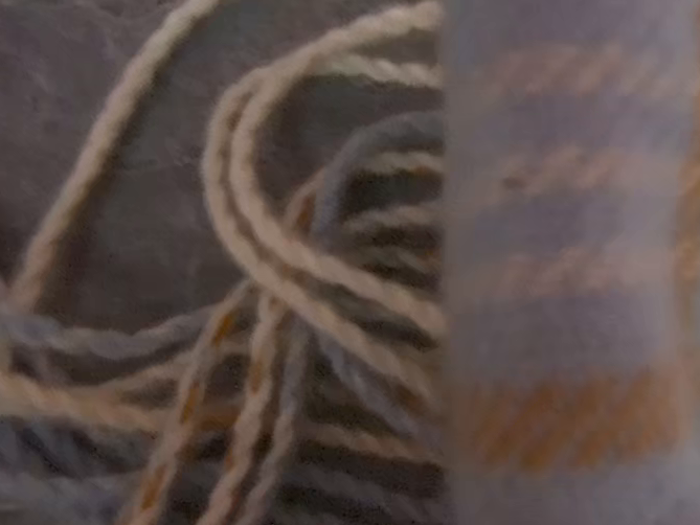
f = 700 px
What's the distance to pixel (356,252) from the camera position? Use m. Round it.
~0.11 metres
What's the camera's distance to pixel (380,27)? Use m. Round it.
~0.12 metres
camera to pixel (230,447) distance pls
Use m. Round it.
~0.10 metres
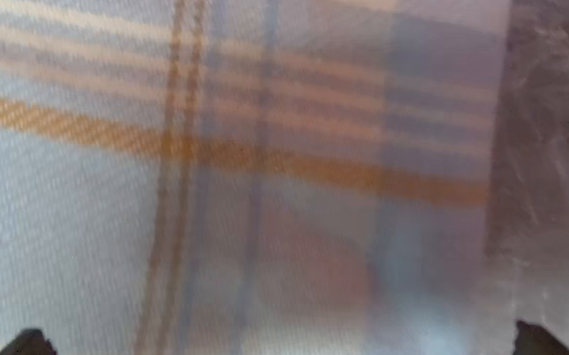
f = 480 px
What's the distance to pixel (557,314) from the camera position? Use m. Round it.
~0.18 metres
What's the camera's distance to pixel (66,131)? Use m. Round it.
~0.12 metres
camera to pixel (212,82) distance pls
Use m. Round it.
~0.13 metres
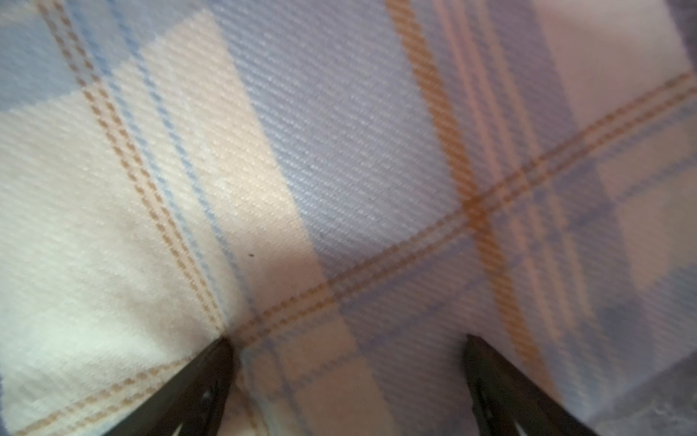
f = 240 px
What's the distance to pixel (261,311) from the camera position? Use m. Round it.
~0.10 metres
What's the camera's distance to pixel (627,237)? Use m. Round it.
~0.11 metres
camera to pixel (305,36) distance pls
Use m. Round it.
~0.09 metres
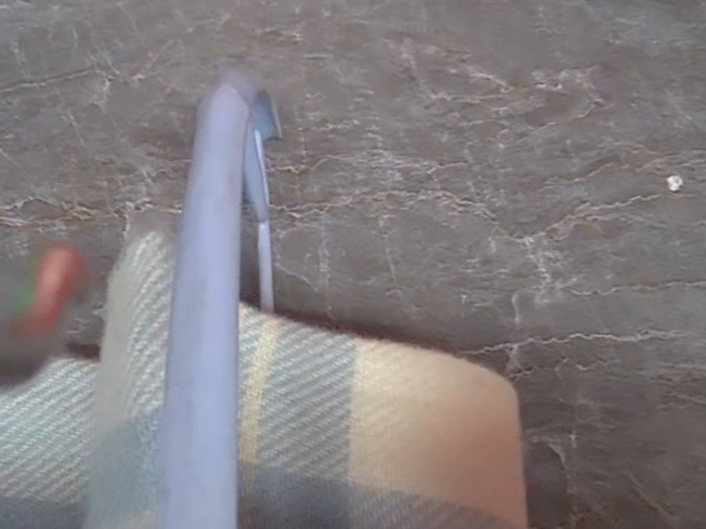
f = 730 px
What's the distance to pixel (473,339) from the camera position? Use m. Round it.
~0.26 metres
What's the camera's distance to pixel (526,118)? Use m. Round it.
~0.32 metres
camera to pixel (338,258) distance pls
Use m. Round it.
~0.27 metres
